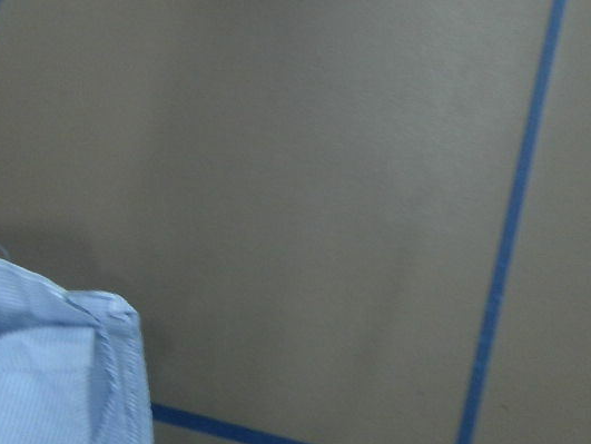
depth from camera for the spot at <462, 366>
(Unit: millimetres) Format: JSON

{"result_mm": 332}

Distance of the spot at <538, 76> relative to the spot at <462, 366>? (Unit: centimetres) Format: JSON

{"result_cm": 21}

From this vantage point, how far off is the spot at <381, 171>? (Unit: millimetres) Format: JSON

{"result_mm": 353}

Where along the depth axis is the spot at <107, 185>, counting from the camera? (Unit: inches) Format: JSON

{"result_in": 14}

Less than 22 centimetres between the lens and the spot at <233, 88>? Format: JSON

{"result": false}

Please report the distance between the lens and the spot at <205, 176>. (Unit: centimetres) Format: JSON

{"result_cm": 35}

